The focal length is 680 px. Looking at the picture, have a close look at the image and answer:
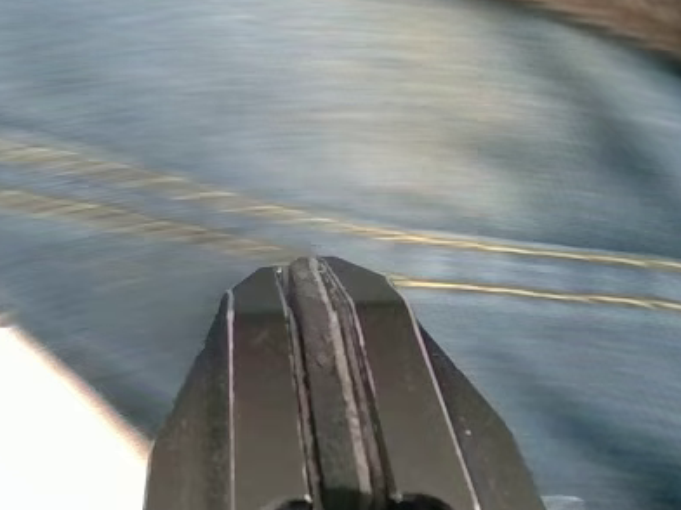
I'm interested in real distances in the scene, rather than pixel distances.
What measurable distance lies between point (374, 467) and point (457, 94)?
6.7 centimetres

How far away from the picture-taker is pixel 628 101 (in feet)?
0.348

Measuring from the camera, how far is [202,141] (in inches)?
4.17

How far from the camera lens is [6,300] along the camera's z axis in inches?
4.34

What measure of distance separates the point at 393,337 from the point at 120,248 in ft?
0.182

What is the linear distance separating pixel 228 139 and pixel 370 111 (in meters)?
0.023

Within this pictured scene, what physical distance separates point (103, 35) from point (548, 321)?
8.4 cm

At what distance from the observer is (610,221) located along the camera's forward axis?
106 millimetres

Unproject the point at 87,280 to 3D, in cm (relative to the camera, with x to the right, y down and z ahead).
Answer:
(-4.2, 0.4, 10.8)

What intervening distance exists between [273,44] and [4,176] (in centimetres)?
5.0

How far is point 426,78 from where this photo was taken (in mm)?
108

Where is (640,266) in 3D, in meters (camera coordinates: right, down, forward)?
(0.044, 0.002, 0.106)

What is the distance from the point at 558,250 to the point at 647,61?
1.23 inches

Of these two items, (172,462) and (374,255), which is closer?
(172,462)

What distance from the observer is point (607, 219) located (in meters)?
0.107

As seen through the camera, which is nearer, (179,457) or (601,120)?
(179,457)

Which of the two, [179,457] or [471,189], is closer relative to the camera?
[179,457]

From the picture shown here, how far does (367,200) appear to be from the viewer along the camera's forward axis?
0.351 feet

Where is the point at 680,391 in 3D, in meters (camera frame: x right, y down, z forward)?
(0.049, 0.020, 0.105)

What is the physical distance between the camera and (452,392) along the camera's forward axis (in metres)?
0.068

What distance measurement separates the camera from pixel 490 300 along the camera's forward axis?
0.108 metres
